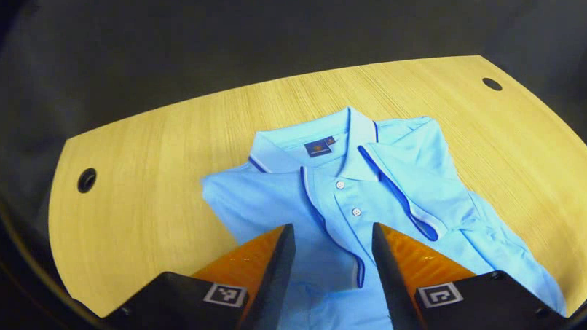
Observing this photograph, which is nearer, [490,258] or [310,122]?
[490,258]

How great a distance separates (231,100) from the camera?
371 millimetres

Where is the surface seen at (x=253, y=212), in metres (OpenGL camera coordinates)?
(-0.044, -0.058, -0.243)

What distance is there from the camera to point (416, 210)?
21.9 cm

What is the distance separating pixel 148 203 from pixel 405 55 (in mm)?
545

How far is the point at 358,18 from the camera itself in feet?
0.95

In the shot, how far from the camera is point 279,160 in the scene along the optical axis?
286 millimetres

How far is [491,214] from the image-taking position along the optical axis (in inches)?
7.52

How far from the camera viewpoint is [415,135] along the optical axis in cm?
28.1

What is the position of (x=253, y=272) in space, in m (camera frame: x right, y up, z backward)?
(-0.021, -0.059, -0.101)

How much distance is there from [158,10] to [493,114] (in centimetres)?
57.7

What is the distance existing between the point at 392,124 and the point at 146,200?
1.191ft

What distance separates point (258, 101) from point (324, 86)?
0.385 feet

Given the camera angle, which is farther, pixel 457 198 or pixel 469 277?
pixel 457 198

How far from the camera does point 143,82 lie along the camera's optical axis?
299 millimetres

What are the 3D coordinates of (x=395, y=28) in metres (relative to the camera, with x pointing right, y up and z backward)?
(0.176, 0.277, -0.320)

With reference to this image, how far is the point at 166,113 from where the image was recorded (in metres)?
0.36

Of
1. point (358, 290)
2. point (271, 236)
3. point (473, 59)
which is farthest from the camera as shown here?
point (473, 59)

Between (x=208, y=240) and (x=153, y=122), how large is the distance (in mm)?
256

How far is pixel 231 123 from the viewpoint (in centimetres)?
34.1

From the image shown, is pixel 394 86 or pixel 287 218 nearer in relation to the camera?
pixel 287 218

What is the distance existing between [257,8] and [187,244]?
13.35 inches

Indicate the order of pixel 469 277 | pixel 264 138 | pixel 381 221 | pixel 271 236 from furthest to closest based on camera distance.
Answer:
pixel 264 138, pixel 381 221, pixel 271 236, pixel 469 277
